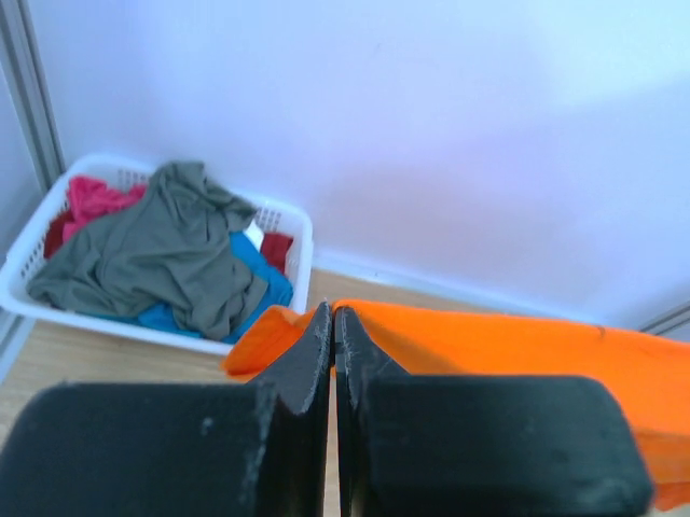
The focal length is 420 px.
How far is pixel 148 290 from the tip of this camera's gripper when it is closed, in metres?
0.40

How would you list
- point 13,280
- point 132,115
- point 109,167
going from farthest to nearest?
point 109,167 > point 132,115 > point 13,280

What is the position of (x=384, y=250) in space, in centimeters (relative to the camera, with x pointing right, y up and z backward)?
(6.9, 1.9, -76.3)

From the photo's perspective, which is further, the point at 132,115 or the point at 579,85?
the point at 132,115

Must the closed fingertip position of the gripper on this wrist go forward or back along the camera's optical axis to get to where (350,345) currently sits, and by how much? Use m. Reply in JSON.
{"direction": "back", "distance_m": 0.046}

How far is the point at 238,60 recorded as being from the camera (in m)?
0.50

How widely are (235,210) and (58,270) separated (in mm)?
241

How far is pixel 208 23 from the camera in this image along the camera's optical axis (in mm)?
464

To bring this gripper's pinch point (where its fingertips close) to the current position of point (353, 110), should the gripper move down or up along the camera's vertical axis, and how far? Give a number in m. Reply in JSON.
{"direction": "up", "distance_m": 0.212}

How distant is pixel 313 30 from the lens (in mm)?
467

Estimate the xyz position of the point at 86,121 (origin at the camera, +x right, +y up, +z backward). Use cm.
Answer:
(-35.4, 19.1, -57.1)

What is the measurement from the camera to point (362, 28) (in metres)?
0.46

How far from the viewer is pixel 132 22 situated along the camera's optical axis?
0.47 meters

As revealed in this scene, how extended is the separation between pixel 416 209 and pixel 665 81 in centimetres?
34.8

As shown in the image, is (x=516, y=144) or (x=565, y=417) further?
(x=516, y=144)

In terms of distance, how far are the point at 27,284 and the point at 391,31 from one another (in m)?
0.51

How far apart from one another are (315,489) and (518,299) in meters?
0.89

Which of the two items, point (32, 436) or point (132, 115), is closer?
point (32, 436)

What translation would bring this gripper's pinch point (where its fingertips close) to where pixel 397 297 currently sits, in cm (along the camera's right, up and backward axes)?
(9.7, -5.0, -62.7)

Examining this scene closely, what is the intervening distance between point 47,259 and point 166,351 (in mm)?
187

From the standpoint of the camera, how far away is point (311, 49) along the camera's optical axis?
1.585 ft

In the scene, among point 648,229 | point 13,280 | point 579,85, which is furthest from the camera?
point 648,229

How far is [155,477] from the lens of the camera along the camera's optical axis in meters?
0.03

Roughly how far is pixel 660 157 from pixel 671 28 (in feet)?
0.62

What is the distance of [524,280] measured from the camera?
2.683ft

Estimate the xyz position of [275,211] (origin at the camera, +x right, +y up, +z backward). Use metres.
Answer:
(-0.112, 0.078, -0.670)

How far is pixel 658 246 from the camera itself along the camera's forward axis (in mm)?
725
